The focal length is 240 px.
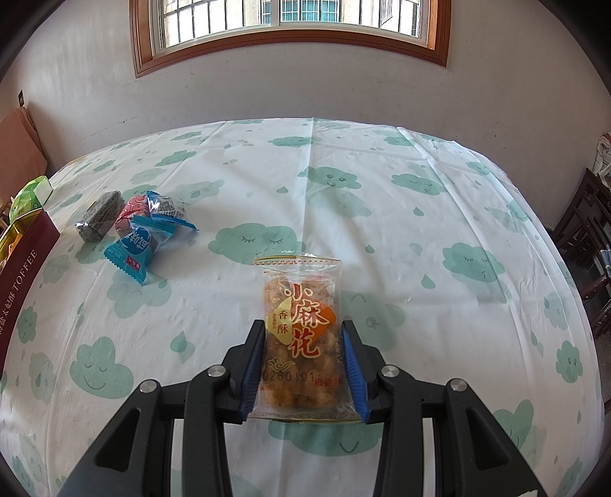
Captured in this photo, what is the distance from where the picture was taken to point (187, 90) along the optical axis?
830 millimetres

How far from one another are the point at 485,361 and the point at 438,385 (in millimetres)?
83

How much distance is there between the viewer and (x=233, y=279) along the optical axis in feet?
0.50

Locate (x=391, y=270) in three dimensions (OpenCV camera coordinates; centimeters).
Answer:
(6.5, 0.5, 15.8)

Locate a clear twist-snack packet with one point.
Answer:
[300, 329]

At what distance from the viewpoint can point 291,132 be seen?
0.34m

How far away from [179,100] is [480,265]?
134.3 centimetres

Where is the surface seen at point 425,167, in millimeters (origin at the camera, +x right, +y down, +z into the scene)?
(174, -135, 275)

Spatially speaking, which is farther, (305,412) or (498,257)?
(498,257)

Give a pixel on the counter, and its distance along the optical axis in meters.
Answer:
(420, 236), 0.182 meters

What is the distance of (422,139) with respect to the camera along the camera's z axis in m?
0.36

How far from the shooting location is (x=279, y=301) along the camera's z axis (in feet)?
0.39

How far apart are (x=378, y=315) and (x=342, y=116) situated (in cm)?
105.0

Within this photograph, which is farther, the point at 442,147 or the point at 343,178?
the point at 442,147

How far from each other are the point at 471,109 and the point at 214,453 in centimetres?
135.2

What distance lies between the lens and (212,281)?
15.2 centimetres

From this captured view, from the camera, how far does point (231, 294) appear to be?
0.15m

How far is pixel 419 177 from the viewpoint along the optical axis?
25.2cm

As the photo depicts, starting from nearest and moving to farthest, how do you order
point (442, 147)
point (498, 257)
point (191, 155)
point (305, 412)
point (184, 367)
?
point (305, 412), point (184, 367), point (498, 257), point (191, 155), point (442, 147)
